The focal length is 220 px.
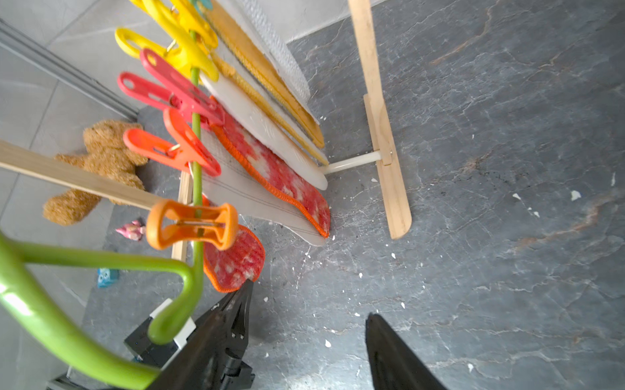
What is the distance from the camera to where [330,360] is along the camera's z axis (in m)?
0.300

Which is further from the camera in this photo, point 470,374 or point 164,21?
point 470,374

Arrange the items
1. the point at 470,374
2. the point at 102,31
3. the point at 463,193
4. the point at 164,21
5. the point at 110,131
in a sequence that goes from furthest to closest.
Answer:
the point at 110,131 → the point at 102,31 → the point at 463,193 → the point at 470,374 → the point at 164,21

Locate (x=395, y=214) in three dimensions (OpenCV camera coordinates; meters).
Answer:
(0.112, 0.025, 0.313)

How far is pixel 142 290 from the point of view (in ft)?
1.520

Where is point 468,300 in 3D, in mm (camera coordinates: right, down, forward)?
(178, 113, 268)

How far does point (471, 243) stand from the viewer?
11.14 inches

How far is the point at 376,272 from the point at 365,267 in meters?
0.016

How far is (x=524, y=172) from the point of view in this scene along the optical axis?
0.286 metres

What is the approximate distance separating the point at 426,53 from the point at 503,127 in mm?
164

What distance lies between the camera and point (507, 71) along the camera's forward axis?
32.8cm

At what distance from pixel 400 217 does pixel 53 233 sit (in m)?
0.807

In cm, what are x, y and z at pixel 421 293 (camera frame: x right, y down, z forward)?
(13.4, 11.5, 28.6)

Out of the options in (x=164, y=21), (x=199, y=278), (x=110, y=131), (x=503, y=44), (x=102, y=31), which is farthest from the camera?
(x=110, y=131)

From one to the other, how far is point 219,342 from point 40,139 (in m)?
0.809

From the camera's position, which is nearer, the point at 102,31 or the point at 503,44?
the point at 503,44

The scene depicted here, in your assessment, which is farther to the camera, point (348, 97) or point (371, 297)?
point (348, 97)

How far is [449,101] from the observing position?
1.130 ft

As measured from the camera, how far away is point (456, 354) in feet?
0.844

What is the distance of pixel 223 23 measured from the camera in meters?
0.179

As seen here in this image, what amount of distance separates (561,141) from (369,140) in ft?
0.725

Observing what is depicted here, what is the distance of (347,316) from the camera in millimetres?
307

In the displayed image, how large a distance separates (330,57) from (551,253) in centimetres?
43.5
